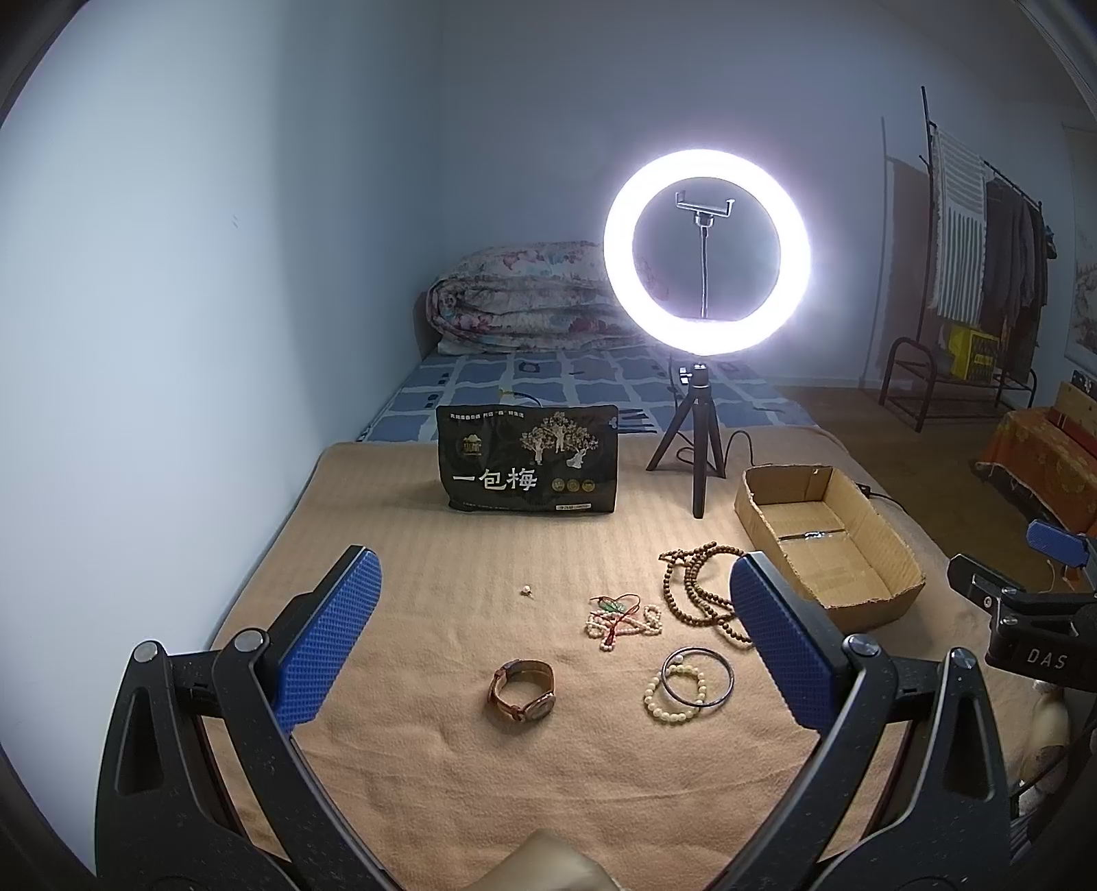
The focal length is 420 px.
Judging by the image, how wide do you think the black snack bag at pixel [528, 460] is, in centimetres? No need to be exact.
14 cm

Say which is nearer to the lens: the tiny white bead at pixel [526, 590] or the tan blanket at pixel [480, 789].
The tan blanket

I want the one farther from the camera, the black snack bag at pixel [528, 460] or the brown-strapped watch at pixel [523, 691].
The black snack bag

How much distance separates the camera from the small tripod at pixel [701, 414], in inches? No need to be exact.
21 in

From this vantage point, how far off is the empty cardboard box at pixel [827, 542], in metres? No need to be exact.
0.46 m

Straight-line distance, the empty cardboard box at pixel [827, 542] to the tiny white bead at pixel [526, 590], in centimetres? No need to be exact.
39 cm

